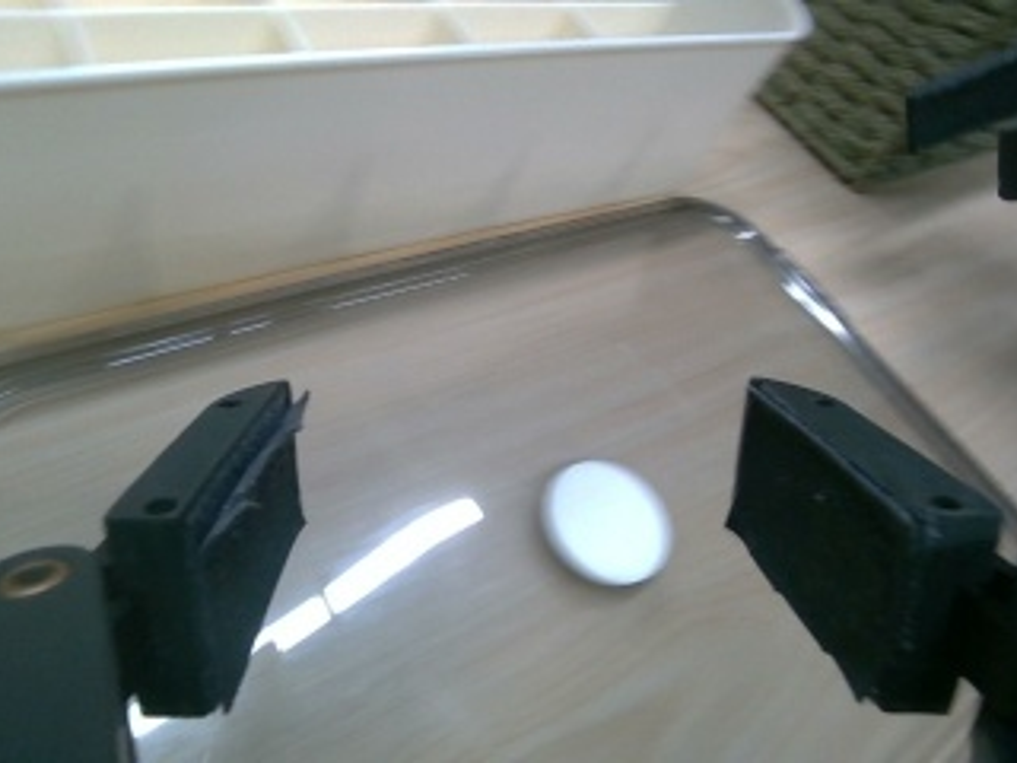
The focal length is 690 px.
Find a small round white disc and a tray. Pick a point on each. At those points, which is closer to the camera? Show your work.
Small round white disc: at (602, 510), depth ≈ 18.5 cm
Tray: at (510, 357), depth ≈ 21.6 cm
Compare the depths: 18.5 < 21.6
Answer: small round white disc
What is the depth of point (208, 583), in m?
0.068
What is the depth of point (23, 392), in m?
0.167
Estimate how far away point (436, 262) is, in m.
0.229
